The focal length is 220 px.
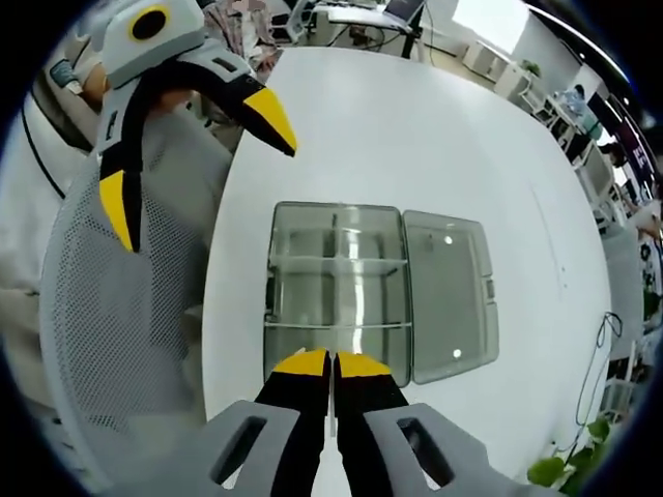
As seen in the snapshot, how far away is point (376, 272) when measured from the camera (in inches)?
8.43

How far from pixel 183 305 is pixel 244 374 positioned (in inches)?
3.91

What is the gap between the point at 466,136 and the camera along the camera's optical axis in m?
0.32

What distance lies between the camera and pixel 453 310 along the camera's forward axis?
185mm

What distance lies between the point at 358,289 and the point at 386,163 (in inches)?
6.87

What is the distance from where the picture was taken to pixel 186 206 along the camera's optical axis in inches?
8.31

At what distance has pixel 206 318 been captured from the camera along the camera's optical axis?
0.621 ft

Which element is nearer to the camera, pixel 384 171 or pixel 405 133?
pixel 384 171

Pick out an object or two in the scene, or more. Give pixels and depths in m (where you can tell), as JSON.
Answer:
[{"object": "open box", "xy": [271, 281], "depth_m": 0.168}, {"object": "thin clear divider", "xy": [332, 409]}]

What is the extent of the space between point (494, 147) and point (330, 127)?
0.35 meters

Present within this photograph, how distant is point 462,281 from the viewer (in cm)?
19.7

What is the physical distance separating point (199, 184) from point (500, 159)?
1.718ft

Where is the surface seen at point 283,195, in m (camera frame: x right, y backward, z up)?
(-0.057, -0.242, 0.067)

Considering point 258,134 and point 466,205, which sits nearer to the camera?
point 258,134

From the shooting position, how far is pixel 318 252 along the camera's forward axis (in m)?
0.22

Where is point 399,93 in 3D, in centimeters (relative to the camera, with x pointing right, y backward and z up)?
(13.8, -35.0, 32.9)

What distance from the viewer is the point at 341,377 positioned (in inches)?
3.04

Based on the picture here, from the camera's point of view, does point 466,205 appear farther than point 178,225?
Yes
